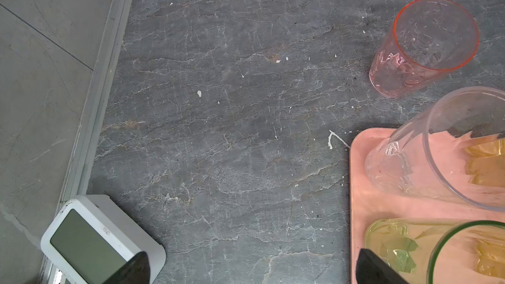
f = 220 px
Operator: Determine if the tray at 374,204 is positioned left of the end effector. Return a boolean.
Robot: false
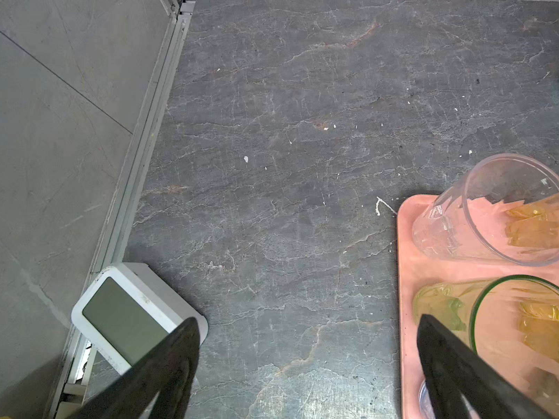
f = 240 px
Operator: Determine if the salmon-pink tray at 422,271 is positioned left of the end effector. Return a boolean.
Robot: false
